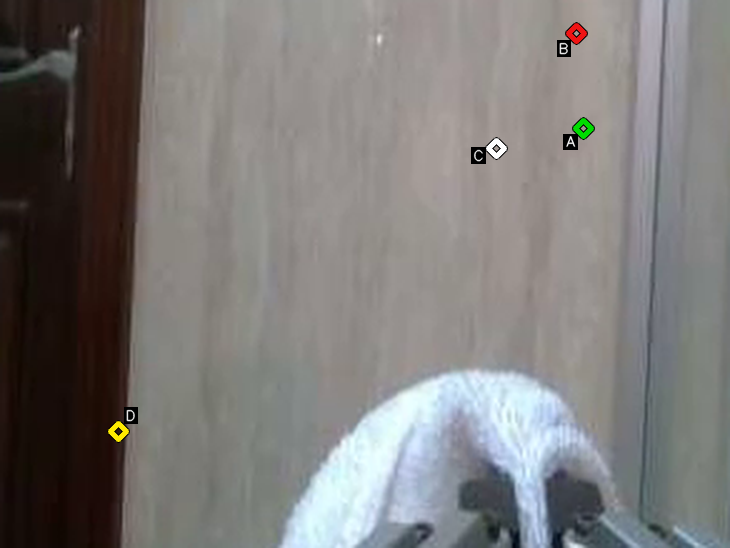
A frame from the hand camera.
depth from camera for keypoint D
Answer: Looks like 89.3 centimeters.
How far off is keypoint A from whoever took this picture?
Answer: Estimated at 78.8 centimeters.
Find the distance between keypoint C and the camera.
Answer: 80.9 centimeters or so.
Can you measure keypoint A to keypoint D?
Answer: 53.4 centimeters
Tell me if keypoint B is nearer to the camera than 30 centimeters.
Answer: no
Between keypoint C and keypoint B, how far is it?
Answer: Best guess: 11.9 centimeters.
